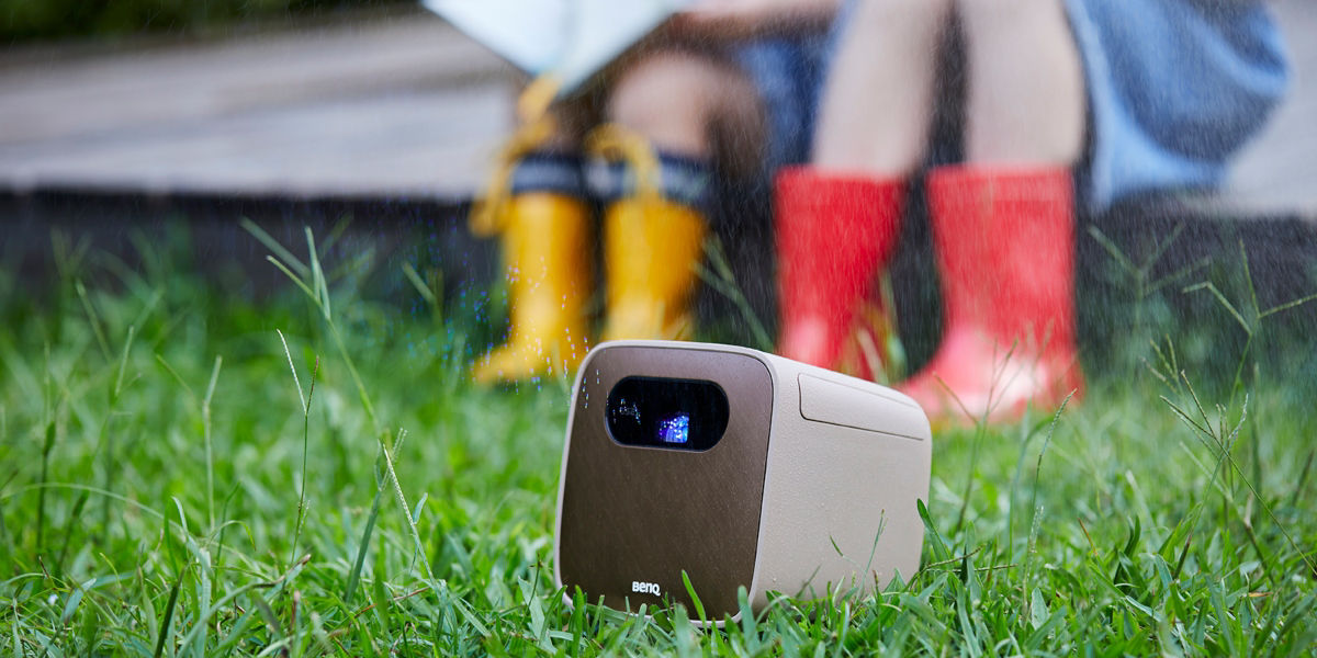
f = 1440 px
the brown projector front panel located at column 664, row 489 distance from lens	31.1 inches
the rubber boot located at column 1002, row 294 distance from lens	53.3 inches
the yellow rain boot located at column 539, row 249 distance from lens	61.3 inches
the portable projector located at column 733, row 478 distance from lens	30.5 inches
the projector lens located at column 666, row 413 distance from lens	31.4 inches
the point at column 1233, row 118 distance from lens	57.2 inches
